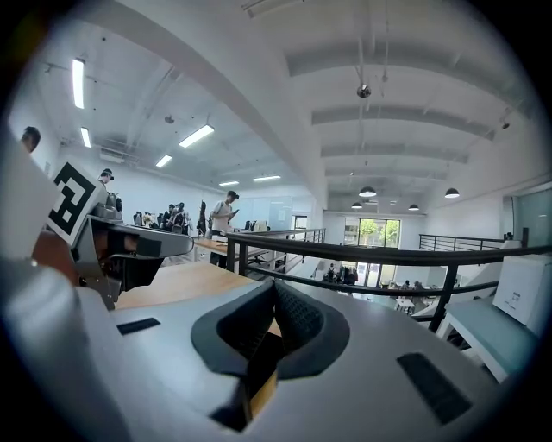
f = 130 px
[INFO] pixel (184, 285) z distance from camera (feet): 1.9
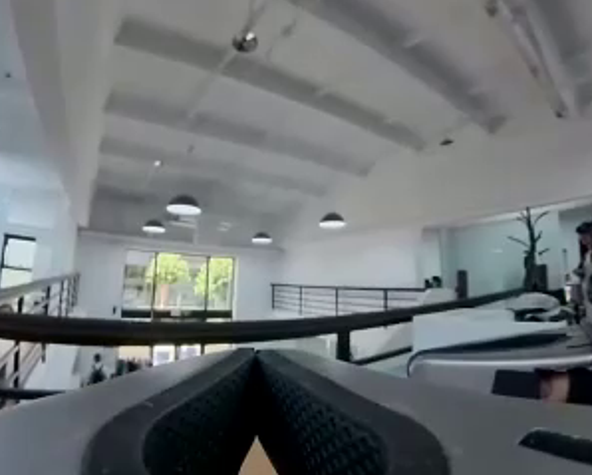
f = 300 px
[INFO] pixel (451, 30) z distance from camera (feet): 9.1
